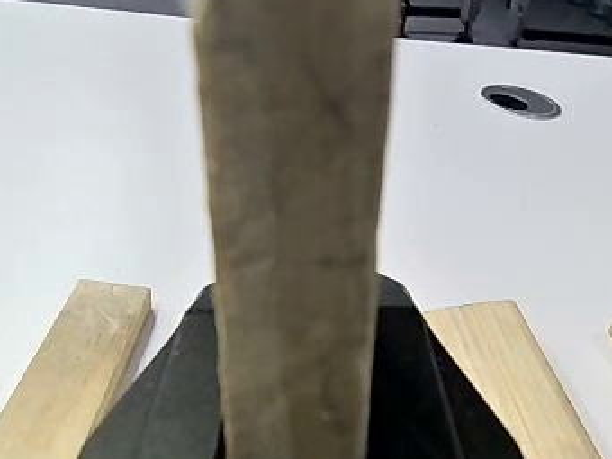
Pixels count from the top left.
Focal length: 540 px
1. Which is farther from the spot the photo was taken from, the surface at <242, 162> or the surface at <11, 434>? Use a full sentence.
Comparing the surface at <242, 162> with the surface at <11, 434>, the object at greater depth is the surface at <11, 434>.
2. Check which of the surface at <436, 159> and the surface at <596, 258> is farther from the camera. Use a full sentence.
Ranking the surface at <436, 159> and the surface at <596, 258> by depth, the farther comes out as the surface at <436, 159>.
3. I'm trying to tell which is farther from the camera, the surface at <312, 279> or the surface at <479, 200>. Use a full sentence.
In this photo, of the surface at <312, 279> and the surface at <479, 200>, the more distant one is the surface at <479, 200>.
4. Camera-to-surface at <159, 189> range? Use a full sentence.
The surface at <159, 189> appears at a camera distance of 0.264 m.
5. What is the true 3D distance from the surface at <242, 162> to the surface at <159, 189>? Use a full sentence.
Going straight from the surface at <242, 162> to the surface at <159, 189> covers 0.229 m.
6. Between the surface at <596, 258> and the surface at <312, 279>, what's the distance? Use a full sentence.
Measured in 3D, the distance from the surface at <596, 258> to the surface at <312, 279> is 0.254 m.
